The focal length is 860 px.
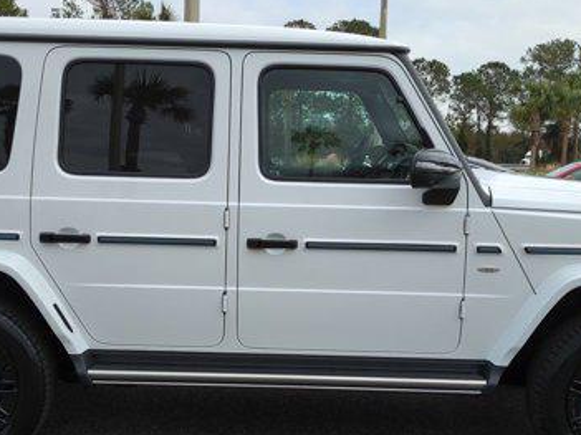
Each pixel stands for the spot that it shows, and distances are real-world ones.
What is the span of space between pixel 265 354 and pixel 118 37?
5.25 feet

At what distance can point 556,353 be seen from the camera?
382cm

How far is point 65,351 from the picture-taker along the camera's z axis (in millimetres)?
4076

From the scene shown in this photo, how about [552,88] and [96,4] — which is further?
[552,88]

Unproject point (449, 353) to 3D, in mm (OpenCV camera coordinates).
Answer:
(725, 620, 3903)

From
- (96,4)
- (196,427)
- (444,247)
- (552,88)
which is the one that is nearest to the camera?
(444,247)

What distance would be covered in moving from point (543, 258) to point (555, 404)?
65 cm

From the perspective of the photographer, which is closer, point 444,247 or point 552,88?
point 444,247

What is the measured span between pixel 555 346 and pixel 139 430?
2.18 metres

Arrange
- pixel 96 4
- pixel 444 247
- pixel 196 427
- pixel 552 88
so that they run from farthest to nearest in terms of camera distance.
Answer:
pixel 552 88
pixel 96 4
pixel 196 427
pixel 444 247

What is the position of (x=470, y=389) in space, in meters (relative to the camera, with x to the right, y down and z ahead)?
(0.81, 0.77, 3.82)

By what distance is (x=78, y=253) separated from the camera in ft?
12.7

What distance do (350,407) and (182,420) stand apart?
1.00 meters

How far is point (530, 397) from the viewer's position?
12.7 feet

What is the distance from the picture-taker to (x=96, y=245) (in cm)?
388

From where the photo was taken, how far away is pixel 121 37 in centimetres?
394

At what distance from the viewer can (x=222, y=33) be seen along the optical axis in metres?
3.97

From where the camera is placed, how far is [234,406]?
16.4 ft

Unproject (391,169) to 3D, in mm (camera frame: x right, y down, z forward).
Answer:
(459, -218, 3928)

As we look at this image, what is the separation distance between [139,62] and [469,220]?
1.67 metres

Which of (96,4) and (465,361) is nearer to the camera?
(465,361)

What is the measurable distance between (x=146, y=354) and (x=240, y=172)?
95cm

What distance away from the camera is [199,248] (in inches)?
152
